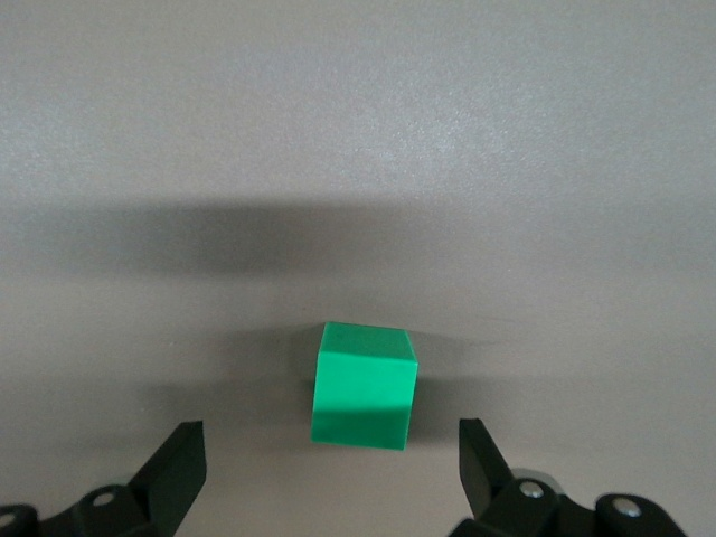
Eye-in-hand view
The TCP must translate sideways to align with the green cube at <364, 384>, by 12 mm to the right.
